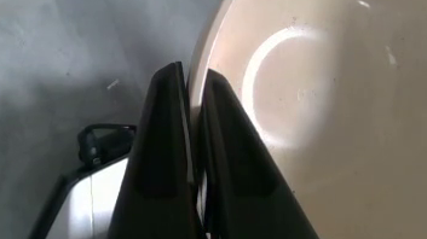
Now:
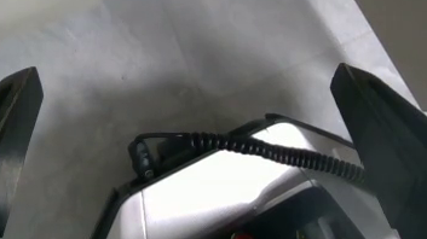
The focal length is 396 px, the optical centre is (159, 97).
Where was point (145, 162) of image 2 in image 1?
[93, 151]
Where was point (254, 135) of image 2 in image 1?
hidden
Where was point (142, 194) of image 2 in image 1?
[90, 179]
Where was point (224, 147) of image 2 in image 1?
hidden
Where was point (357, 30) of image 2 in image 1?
hidden
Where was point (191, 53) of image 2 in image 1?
[133, 56]
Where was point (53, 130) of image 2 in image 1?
out of view
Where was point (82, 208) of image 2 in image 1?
[19, 199]
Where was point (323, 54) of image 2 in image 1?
hidden
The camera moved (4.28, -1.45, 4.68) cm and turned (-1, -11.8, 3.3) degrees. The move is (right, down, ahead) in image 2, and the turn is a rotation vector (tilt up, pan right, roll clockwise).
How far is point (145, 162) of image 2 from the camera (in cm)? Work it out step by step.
Same point in image 1: (93, 151)
Lens distortion: small
Corrected for the turn = (93, 151) rotated by (1, 11.8, -3.3) degrees = (178, 145)
Parallax in x = 178 - 145 = 33 px
Pixels from centre = 178 - 159 = 19 px
Depth = (focal length * move right - pixels from centre * move ahead) / parallax = (396 * 4.28 - 19 * 4.68) / 33 = (1694.88 - 88.92) / 33 = 1605.96 / 33 = 48.7 cm
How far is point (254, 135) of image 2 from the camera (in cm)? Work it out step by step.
Same point in image 1: hidden, so can't triangulate
Estimated depth: about 47.9 cm
